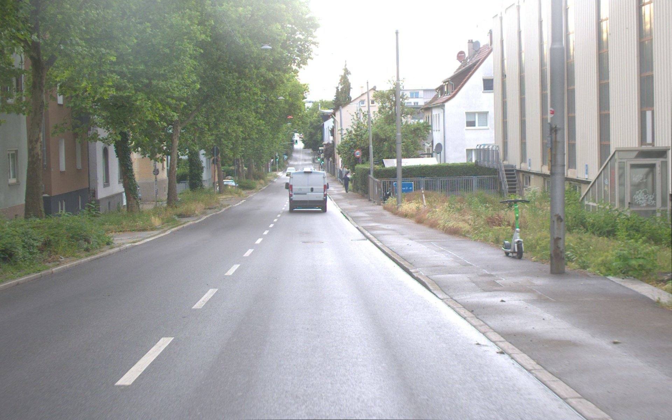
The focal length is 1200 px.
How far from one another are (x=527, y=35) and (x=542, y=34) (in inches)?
178

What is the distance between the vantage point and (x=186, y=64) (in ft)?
136

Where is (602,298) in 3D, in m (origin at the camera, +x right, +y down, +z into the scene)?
(3.47, 1.19, 15.52)

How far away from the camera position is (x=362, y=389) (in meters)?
9.28

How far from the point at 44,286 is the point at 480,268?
734 centimetres

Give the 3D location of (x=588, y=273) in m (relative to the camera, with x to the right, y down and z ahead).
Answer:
(3.99, 1.06, 18.81)

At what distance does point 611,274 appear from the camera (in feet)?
60.7

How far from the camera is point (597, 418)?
26.2ft

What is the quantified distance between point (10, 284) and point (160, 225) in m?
23.6

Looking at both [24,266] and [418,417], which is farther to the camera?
[24,266]

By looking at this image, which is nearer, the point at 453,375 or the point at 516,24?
the point at 453,375

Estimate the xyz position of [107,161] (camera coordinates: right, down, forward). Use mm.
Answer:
(-12704, -2443, 67352)

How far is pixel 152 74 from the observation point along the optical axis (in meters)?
43.7

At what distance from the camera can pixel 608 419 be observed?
792cm

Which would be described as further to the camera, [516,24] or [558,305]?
[516,24]

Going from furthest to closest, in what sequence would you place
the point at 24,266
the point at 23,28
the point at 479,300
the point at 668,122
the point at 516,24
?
1. the point at 516,24
2. the point at 668,122
3. the point at 23,28
4. the point at 24,266
5. the point at 479,300

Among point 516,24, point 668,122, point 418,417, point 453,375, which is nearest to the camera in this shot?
point 418,417

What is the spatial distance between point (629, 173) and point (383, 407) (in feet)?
85.6

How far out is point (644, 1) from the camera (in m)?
41.6

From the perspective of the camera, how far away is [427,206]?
50870 millimetres

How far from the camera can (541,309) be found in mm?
14559

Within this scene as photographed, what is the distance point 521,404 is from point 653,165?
25804mm

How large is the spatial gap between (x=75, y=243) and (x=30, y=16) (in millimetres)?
5217
